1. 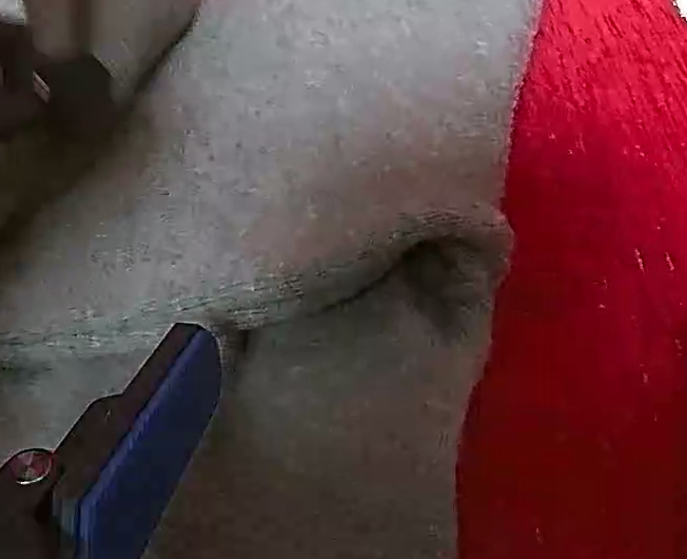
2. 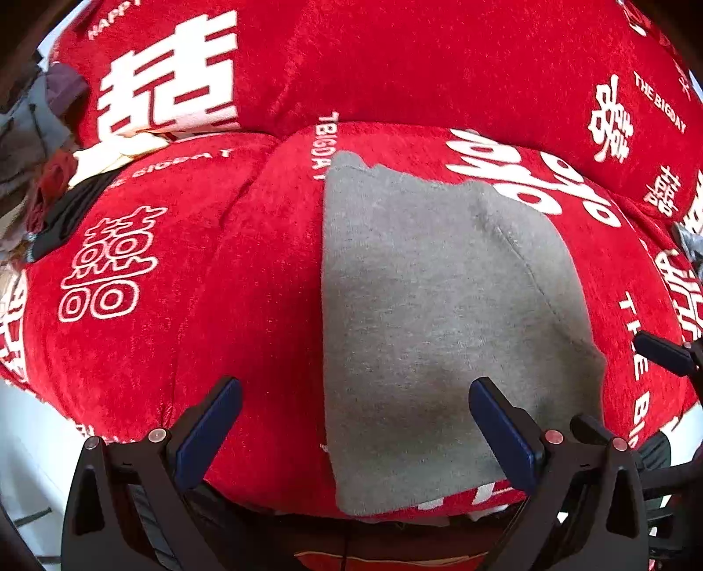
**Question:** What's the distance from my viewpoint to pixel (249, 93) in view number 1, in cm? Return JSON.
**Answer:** {"answer_cm": 17.2}

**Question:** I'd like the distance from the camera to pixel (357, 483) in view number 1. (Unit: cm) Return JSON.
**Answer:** {"answer_cm": 11.8}

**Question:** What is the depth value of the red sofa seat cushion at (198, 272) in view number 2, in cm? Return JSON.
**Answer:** {"answer_cm": 25.3}

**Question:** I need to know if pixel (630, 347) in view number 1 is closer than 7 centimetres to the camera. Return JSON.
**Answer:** {"answer": false}

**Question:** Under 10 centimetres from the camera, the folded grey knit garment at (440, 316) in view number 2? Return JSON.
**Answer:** {"answer": false}

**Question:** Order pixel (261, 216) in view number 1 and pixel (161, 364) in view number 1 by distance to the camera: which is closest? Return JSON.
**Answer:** {"answer": "pixel (161, 364) in view number 1"}

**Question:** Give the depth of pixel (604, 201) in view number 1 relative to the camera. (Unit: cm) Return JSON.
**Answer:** {"answer_cm": 13.8}

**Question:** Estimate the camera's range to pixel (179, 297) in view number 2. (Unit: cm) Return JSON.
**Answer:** {"answer_cm": 23.4}

